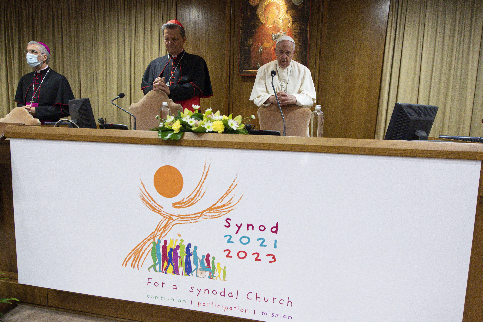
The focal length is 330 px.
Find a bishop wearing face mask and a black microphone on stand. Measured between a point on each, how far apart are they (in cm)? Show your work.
Bishop wearing face mask: pixel (43, 86), depth ~ 348.2 cm
Black microphone on stand: pixel (277, 98), depth ~ 223.1 cm
Difference across the image ~ 235.8 cm
Depth difference = 348.2 - 223.1 = 125.1 cm
Straight-line distance = sqrt(difference across the image**2 + depth difference**2) = sqrt(235.8**2 + 125.1**2) = 266.9 cm
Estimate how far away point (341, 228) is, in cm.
150.1
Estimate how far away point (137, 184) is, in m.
1.626
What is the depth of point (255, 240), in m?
1.554
